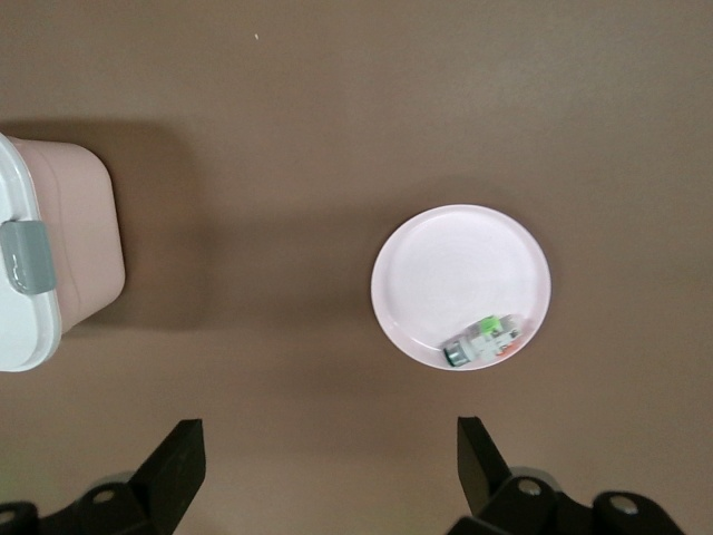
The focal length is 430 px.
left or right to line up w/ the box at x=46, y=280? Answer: left
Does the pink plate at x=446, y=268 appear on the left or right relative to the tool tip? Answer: right
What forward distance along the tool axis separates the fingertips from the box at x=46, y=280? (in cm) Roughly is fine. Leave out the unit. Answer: 23
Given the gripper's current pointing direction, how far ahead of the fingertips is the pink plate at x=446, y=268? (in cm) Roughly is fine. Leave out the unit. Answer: 31
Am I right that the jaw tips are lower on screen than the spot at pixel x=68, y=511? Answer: no
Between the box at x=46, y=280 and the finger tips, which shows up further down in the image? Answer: the finger tips
